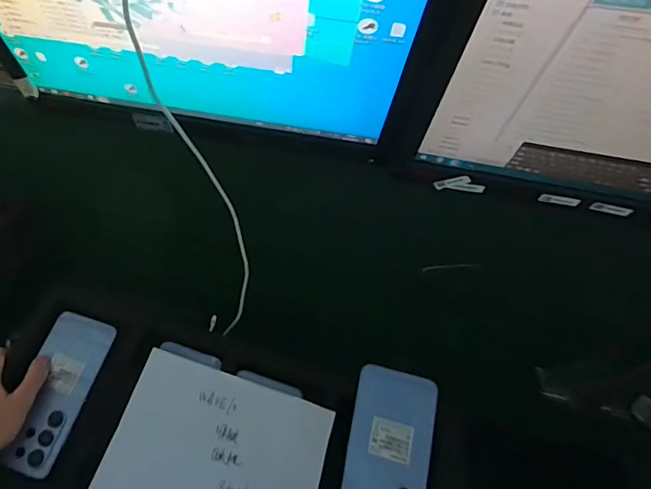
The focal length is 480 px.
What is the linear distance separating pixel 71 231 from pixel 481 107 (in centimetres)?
75.5

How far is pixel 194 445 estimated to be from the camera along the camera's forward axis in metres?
0.474

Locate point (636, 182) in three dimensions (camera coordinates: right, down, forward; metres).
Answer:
(0.241, -0.051, 0.430)

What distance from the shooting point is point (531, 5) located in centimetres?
29.8

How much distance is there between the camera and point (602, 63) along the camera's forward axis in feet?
1.086

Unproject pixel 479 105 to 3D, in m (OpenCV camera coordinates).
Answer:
(0.110, -0.103, 0.375)

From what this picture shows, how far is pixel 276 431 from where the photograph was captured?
19.21 inches

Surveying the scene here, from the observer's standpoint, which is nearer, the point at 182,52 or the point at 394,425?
the point at 182,52

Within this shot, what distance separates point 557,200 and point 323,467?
326 mm

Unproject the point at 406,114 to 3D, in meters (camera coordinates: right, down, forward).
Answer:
(0.061, -0.107, 0.402)

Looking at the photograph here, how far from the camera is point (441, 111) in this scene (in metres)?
0.383

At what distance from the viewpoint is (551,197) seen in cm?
45.5

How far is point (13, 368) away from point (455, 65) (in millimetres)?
522

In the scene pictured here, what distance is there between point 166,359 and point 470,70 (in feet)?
1.313

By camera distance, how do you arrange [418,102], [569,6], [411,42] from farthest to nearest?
[418,102]
[411,42]
[569,6]

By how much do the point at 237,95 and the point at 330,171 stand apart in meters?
0.134

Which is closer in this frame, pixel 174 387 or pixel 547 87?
pixel 547 87

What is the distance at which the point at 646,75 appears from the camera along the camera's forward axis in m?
0.333

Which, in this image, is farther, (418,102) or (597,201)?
(597,201)

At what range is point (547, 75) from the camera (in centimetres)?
34.6

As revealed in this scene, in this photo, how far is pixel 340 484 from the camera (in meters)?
0.480

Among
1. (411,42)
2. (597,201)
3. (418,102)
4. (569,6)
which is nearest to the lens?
(569,6)

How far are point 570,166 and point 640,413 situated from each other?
0.516m
